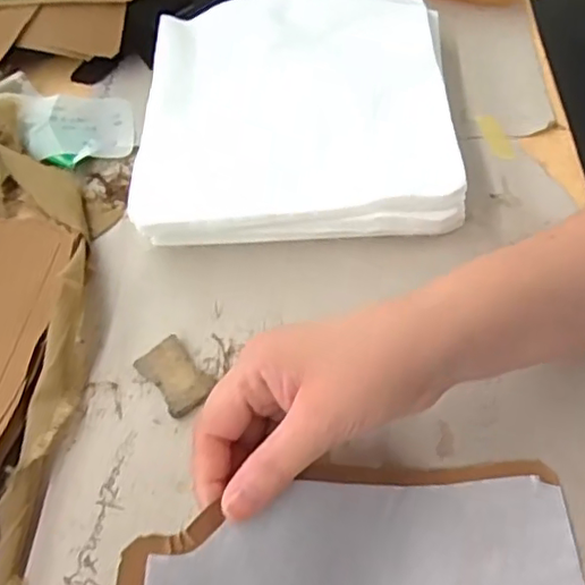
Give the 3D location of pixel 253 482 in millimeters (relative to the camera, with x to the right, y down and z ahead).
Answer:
(-16, 80, 280)

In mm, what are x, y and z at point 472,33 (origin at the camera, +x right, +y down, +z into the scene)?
(153, -220, 545)

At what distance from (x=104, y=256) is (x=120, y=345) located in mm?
72

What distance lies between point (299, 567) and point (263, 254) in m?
0.21

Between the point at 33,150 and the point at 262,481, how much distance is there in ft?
1.08

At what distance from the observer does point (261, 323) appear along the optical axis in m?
0.41

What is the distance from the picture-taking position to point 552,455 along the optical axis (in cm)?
34.2

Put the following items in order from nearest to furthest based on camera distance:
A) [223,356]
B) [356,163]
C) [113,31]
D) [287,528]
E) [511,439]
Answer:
[287,528]
[511,439]
[223,356]
[356,163]
[113,31]

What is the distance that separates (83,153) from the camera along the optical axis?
0.49 metres

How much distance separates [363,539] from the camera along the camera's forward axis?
31.0 cm

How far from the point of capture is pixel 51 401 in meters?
0.37

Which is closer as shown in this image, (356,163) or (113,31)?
(356,163)

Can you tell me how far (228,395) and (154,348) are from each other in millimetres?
119

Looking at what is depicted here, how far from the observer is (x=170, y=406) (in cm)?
37.8

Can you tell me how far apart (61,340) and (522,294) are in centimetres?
25.6

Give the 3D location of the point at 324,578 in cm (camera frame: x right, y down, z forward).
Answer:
(1.5, 12.8, 29.6)

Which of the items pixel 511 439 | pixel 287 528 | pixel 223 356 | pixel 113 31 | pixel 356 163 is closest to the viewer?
pixel 287 528

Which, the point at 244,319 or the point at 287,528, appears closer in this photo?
the point at 287,528

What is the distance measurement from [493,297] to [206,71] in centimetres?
30.5

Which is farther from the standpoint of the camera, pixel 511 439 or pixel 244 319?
pixel 244 319

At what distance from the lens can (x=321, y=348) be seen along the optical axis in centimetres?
28.5

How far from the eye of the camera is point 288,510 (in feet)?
0.97

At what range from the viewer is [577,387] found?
13.92 inches
